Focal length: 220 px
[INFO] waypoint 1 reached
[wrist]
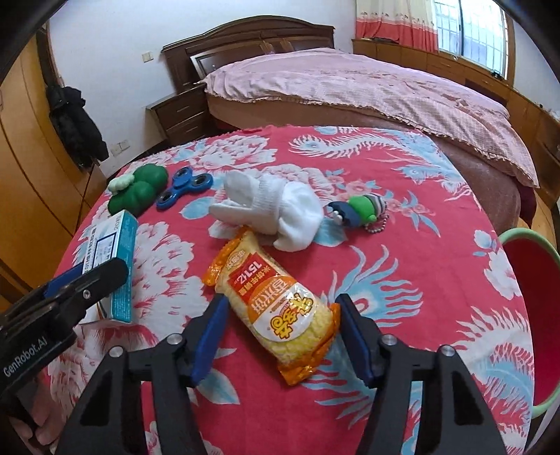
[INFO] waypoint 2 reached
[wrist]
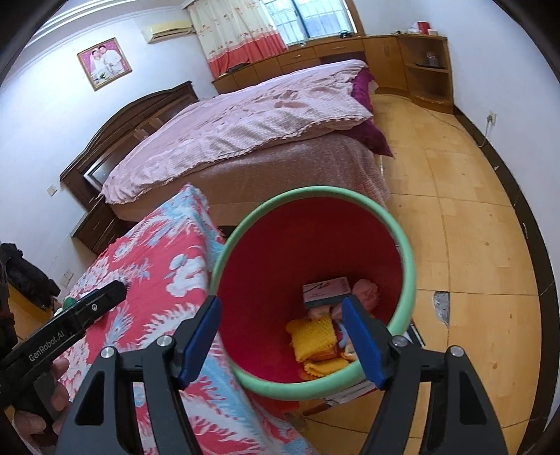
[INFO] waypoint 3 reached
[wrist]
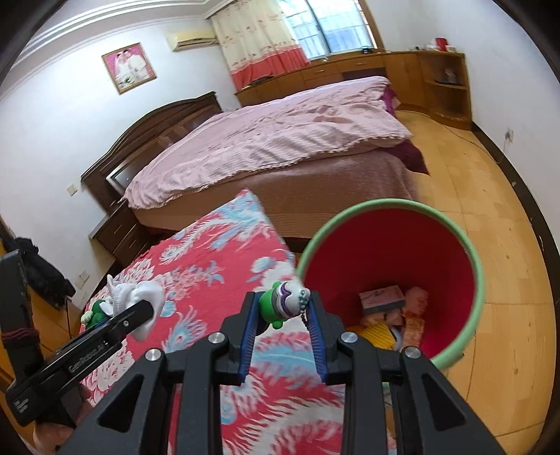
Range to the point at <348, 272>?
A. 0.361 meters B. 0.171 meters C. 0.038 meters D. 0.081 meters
A
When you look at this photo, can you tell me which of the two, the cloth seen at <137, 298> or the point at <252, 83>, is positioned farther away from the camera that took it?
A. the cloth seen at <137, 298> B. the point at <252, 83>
B
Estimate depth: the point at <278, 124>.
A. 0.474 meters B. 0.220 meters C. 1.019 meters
C
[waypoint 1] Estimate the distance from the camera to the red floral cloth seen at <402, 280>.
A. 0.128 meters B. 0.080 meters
A
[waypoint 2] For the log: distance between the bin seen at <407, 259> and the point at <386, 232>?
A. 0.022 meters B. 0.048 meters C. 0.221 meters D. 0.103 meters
B
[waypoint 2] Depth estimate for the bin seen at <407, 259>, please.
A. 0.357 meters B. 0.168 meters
B
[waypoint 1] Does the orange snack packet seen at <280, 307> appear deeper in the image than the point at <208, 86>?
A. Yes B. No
B
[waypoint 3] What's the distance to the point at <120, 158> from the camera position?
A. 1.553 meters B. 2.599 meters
A
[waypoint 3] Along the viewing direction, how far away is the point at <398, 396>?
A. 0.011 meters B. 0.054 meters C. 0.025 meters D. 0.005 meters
B
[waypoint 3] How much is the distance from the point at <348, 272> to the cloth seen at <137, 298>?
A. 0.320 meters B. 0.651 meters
A
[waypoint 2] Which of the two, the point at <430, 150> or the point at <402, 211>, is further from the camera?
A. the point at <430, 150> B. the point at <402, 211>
A
